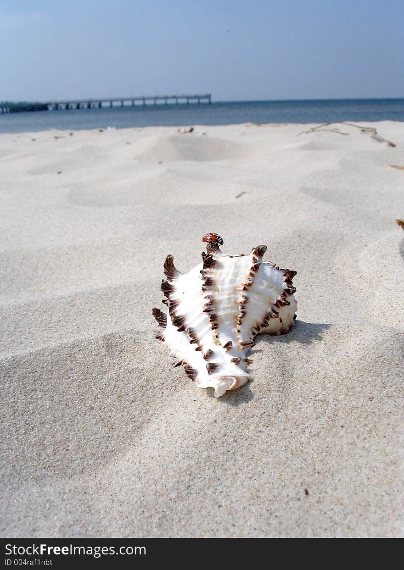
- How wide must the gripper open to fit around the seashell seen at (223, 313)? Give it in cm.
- 6.2cm.
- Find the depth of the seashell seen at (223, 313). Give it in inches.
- 12.2in.
